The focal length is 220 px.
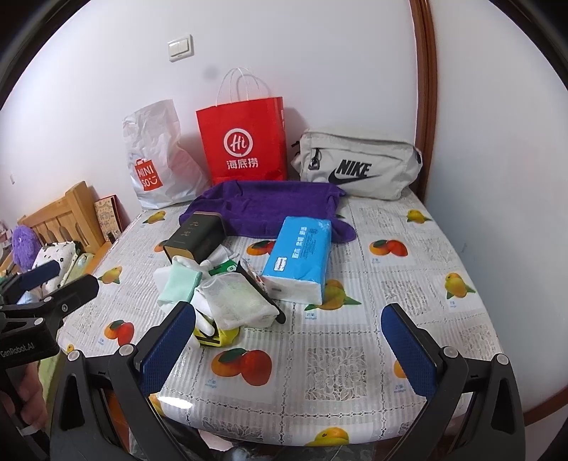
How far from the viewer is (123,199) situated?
77.7 centimetres

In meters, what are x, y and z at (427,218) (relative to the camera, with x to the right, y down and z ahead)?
(0.364, -0.058, 0.486)

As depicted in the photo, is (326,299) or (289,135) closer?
(326,299)

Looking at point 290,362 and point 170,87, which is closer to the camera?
point 290,362

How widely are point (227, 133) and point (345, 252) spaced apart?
44.4 centimetres

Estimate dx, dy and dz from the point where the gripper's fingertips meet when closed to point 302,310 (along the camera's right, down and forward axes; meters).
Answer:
(0.020, 0.069, 0.193)

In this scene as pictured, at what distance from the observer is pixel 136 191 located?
1.881 feet

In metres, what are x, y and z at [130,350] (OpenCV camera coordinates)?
(-0.061, 0.042, 0.061)

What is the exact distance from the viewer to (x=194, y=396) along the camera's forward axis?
214 millimetres

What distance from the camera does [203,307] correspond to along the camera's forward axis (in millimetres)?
270

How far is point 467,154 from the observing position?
1.406 ft

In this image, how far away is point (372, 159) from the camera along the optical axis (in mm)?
527

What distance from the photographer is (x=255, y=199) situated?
594 mm

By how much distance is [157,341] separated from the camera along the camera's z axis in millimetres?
70

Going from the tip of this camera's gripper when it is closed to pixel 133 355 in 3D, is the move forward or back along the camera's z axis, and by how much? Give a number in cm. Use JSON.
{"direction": "back", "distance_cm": 7.0}

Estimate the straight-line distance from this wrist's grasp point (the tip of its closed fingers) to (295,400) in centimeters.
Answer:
17.7

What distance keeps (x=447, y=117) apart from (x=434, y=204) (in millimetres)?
315

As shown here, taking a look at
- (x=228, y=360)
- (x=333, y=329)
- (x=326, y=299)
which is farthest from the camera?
(x=326, y=299)

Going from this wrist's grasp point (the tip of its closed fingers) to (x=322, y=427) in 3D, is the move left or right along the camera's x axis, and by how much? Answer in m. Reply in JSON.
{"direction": "right", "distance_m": 0.038}

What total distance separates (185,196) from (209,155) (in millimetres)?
144

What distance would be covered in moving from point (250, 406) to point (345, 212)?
45.9 centimetres

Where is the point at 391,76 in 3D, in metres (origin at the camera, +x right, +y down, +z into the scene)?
(0.339, -0.545, 0.508)

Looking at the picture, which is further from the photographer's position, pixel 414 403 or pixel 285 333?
pixel 285 333

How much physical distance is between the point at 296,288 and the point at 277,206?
30.0cm

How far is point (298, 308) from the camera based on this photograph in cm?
32.5

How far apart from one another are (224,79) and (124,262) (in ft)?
2.010

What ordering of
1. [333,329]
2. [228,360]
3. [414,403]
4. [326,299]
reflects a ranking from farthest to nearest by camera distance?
[326,299] > [333,329] > [228,360] > [414,403]
